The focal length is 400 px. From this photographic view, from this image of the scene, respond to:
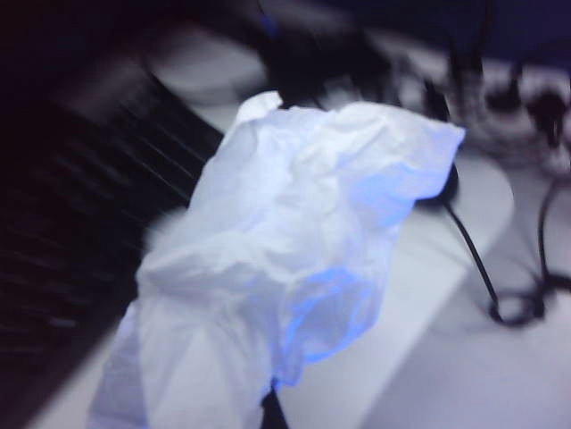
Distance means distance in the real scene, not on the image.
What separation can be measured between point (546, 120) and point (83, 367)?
484 mm

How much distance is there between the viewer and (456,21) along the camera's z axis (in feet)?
1.618

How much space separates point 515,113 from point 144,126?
0.378 metres

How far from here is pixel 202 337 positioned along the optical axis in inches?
3.19

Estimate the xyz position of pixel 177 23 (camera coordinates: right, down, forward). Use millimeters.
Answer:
(-142, -237, 503)

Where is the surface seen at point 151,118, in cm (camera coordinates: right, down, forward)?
(-13.2, -9.0, 37.7)

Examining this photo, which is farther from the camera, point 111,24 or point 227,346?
point 111,24

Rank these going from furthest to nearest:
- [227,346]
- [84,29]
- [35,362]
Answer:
[84,29]
[35,362]
[227,346]

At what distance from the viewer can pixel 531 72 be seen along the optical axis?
1.550ft

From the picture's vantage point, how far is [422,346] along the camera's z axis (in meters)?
0.351

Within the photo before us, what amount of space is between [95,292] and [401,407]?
0.256m

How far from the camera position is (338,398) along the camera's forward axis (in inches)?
11.19

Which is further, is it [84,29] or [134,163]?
[84,29]

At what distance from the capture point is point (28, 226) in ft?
1.069

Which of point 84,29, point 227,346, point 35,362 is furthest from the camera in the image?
point 84,29

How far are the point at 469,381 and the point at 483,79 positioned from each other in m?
0.323

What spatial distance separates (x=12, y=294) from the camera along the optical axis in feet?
0.997

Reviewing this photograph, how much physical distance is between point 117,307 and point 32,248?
8.6cm

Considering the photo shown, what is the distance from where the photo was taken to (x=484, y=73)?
18.68 inches

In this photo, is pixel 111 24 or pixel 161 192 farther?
pixel 111 24

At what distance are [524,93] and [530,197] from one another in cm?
12.0

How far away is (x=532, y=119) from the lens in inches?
16.98

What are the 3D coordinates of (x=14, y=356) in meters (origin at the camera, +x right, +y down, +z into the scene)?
(-0.195, 0.099, 0.284)
